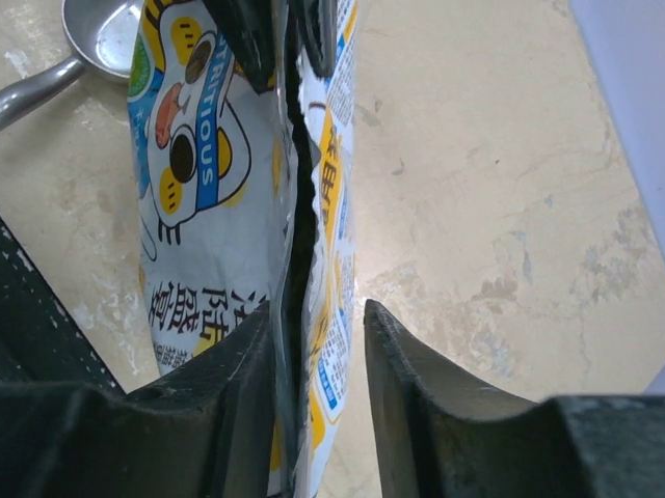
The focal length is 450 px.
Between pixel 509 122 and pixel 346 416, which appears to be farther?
pixel 509 122

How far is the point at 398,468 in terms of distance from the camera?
8.7 cm

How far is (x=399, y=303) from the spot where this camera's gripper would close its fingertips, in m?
0.343

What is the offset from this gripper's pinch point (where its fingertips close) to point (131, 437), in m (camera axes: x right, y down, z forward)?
(-0.016, -0.010, -0.104)

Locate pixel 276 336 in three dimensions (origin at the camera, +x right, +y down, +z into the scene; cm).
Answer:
(-1.6, 2.5, 12.7)

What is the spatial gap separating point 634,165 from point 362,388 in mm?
542

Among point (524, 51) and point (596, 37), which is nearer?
point (524, 51)

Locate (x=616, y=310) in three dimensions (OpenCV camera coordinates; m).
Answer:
(0.407, 0.089, 0.645)

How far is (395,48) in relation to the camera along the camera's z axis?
1.603 feet

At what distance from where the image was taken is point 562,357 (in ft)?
1.942

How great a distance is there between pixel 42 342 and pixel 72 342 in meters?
0.020

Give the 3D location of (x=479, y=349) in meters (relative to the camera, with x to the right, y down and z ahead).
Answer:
(0.172, 0.118, 0.529)

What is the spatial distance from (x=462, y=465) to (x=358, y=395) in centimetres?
42.5

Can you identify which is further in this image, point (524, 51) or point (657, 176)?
point (657, 176)

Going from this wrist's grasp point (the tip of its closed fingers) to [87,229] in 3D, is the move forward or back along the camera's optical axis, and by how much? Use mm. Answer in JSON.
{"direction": "forward", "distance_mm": 206}

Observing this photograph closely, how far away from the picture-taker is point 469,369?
522 millimetres

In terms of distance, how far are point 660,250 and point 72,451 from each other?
84.8 cm

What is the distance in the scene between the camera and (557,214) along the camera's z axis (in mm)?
596

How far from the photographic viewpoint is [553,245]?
1.935 feet

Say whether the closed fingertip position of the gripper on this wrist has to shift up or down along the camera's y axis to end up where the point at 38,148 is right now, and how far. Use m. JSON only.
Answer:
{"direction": "up", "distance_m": 0.105}

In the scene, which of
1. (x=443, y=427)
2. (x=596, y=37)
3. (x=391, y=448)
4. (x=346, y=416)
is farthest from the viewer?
(x=596, y=37)

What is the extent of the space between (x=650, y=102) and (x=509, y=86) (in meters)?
0.233

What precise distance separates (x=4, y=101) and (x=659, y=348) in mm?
860

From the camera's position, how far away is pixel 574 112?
0.617m

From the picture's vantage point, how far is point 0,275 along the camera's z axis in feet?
1.066

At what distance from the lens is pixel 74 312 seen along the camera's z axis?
0.348 metres

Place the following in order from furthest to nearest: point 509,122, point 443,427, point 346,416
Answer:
point 509,122 → point 346,416 → point 443,427
